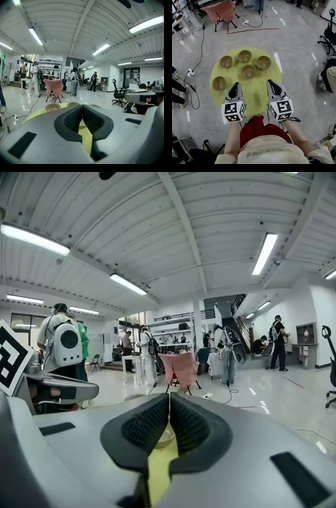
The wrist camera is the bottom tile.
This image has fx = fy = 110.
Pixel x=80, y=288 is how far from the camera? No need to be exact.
263 cm

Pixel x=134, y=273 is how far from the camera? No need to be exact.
252 cm

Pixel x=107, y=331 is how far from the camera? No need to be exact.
522 cm

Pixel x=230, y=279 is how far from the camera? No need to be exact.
285 cm

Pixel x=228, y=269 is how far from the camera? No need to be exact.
239 cm

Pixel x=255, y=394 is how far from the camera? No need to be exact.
148 cm

